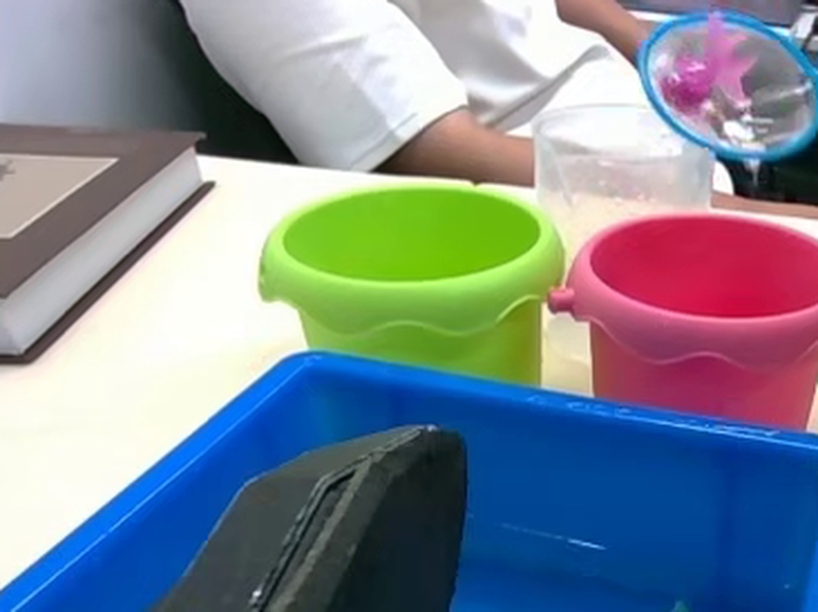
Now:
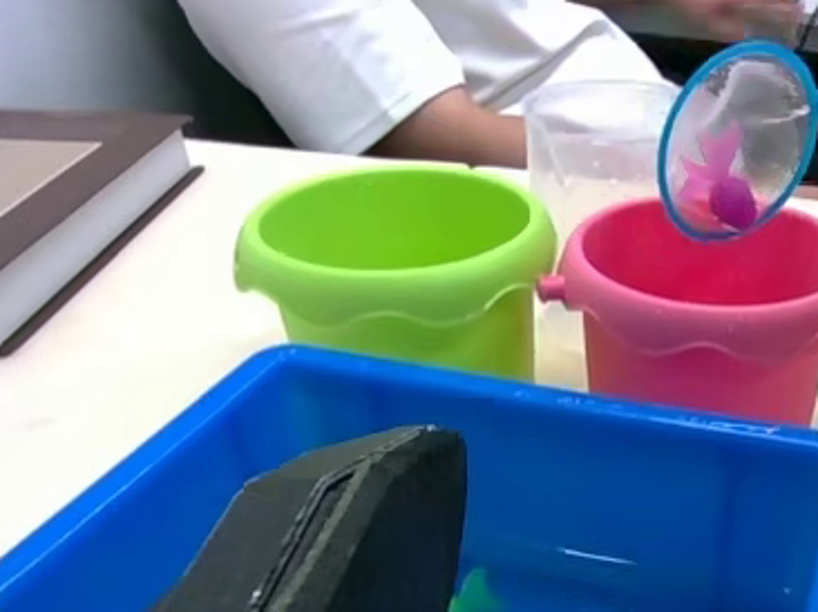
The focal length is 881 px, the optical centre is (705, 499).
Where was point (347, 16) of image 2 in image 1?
[356, 40]
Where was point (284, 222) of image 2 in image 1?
[308, 235]
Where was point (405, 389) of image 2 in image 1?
[423, 393]
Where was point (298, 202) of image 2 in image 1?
[320, 216]
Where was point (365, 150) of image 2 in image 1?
[373, 168]
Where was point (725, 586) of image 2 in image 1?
[725, 580]
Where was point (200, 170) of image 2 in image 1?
[211, 185]
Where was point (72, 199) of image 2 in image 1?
[92, 214]
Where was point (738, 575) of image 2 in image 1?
[738, 570]
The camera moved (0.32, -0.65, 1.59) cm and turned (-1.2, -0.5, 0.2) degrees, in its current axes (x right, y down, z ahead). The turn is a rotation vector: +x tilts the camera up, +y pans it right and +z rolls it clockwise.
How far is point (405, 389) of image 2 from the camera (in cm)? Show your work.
Match in image 1: (423, 393)
Lens distortion: small
Without the rotation = (423, 393) rotated by (1.2, 0.5, -0.2) degrees = (430, 376)
Disparity in x = 430 - 405 = 25 px
Pixels from centre = 430 - 705 = -275 px
Depth = (focal length * move right - pixels from centre * move ahead) / disparity = (881 * 0.32 - (-275) * 1.59) / 25 = (281.92 - (-437.25)) / 25 = 719.17 / 25 = 28.8 cm
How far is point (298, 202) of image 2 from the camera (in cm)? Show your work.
Match in image 1: (320, 216)
Lens distortion: small
Without the rotation = (320, 216) rotated by (1.2, 0.5, -0.2) degrees = (325, 198)
Disparity in x = 325 - 298 = 27 px
Pixels from centre = 325 - 705 = -380 px
Depth = (focal length * move right - pixels from centre * move ahead) / disparity = (881 * 0.32 - (-380) * 1.59) / 27 = (281.92 - (-604.2)) / 27 = 886.12 / 27 = 32.8 cm
